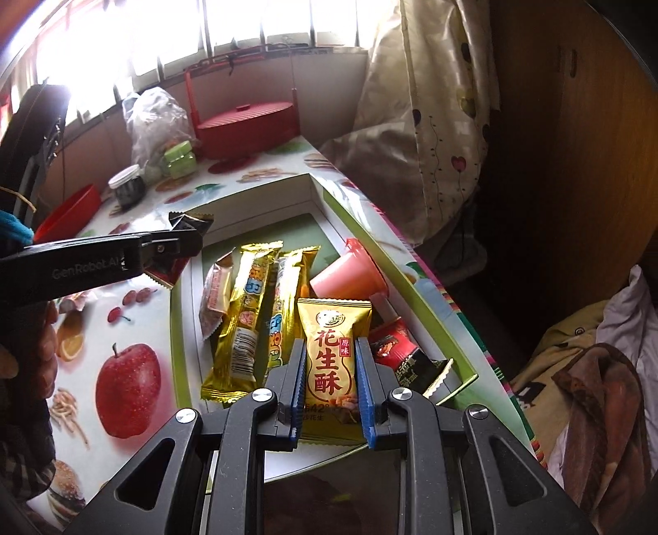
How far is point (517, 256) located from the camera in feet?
2.184

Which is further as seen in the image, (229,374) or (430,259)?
(430,259)

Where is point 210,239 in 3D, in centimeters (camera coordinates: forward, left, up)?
(24.3, 12.2, 4.2)

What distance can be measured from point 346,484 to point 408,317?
11.0cm

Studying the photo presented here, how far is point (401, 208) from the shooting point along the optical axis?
57.4 centimetres

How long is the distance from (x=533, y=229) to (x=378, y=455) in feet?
2.623

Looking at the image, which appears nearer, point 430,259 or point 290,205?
point 290,205

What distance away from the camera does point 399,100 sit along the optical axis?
550 mm

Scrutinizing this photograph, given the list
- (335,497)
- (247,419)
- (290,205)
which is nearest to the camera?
(247,419)

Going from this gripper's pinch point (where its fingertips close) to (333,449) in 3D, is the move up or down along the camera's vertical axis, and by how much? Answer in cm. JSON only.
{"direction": "down", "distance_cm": 5.6}

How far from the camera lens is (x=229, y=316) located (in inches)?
6.04

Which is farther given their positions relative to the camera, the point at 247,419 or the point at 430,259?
the point at 430,259

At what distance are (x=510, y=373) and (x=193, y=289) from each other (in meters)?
0.913

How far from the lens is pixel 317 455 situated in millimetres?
115

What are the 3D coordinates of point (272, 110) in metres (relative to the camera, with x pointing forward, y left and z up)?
(0.398, 0.105, 0.323)

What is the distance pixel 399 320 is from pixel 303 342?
0.246 ft

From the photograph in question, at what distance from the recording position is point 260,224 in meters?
0.253

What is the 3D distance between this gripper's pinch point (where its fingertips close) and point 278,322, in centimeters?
3.9

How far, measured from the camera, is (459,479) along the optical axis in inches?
1.99

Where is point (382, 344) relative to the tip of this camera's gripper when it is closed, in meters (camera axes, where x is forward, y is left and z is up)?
(0.014, -0.031, -0.001)

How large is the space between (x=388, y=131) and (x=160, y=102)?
0.533 meters

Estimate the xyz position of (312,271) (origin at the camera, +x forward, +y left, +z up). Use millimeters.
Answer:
(205, 12, 7)

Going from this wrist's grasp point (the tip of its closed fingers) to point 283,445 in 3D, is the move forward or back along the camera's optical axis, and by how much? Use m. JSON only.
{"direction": "back", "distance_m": 0.065}

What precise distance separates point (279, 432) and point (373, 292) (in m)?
0.109

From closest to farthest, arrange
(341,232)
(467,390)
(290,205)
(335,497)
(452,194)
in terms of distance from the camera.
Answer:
(335,497), (467,390), (341,232), (290,205), (452,194)

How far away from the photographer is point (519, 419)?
111mm

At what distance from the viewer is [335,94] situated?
0.585 meters
